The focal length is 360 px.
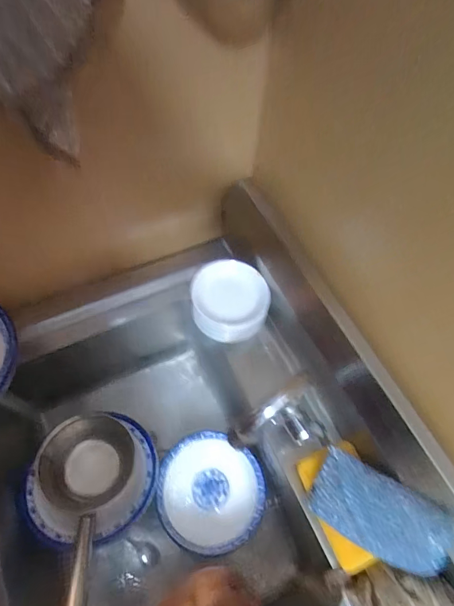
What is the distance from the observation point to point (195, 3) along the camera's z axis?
0.918 ft

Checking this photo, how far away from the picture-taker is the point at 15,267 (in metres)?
0.496

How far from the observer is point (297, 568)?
51.9 centimetres

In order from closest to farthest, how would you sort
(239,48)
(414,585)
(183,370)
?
(414,585)
(239,48)
(183,370)

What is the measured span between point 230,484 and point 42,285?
42.2cm

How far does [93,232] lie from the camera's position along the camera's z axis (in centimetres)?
50.8

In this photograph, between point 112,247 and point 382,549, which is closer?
point 382,549

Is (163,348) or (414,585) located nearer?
(414,585)

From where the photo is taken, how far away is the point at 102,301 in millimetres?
509

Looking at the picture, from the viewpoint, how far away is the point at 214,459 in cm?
58.7

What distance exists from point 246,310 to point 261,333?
0.083 m

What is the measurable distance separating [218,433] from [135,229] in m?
0.335

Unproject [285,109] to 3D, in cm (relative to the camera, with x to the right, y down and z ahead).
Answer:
(8.3, -27.2, 50.4)

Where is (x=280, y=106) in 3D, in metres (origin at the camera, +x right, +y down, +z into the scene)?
(0.075, -0.274, 0.500)

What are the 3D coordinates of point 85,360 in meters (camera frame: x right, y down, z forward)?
(-0.216, 0.087, 0.545)

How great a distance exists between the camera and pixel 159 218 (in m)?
0.526

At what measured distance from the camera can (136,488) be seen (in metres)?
0.480

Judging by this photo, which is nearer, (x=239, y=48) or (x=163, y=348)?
(x=239, y=48)

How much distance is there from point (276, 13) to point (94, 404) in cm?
59.4

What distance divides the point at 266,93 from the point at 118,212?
254 millimetres

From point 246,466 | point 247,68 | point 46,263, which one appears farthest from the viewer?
point 246,466

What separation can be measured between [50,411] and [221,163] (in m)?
0.485

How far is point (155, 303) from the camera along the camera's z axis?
514 millimetres
